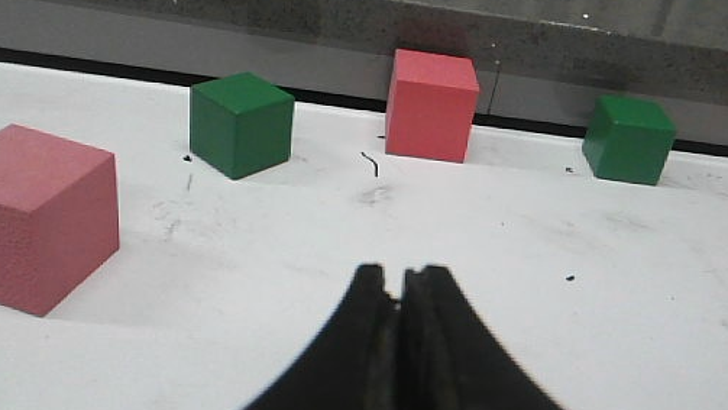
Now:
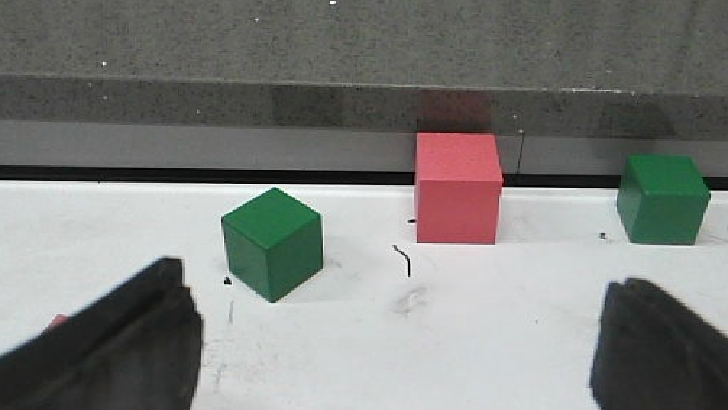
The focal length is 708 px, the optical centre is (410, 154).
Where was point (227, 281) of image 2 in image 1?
[187, 159]
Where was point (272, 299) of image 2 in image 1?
[234, 176]
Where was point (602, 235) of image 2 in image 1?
[569, 169]
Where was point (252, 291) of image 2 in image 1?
[213, 169]
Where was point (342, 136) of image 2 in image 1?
[319, 49]
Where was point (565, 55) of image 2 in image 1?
[544, 2]
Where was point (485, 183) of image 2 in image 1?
[461, 91]
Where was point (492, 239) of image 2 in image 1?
[461, 158]
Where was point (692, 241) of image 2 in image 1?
[654, 182]
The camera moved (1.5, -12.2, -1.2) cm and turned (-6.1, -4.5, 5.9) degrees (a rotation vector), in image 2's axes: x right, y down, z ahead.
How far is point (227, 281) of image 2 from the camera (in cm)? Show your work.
In image 1: (187, 159)
Lens distortion: small
With the camera's turn undone = (187, 159) rotated by (6.1, 4.5, -5.9) degrees = (244, 104)
Parallax in y = 104 − 281 = -177 px
Pixels from centre = 104 − 154 = -50 px
Depth = (focal length × move down − pixels from centre × move ahead) / parallax = (708 × (-12.2) − (-50) × (-1.2)) / (-177) = (-8637.6 − 60) / (-177) = -8697.6 / (-177) = 49.1 cm
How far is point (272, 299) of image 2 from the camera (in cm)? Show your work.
In image 1: (234, 176)
Lens distortion: small
With the camera's turn undone = (234, 176) rotated by (6.1, 4.5, -5.9) degrees = (291, 116)
Parallax in y = 116 − 299 = -183 px
Pixels from centre = 116 − 154 = -38 px
Depth = (focal length × move down − pixels from centre × move ahead) / parallax = (708 × (-12.2) − (-38) × (-1.2)) / (-183) = (-8637.6 − 45.6) / (-183) = -8683.2 / (-183) = 47.4 cm
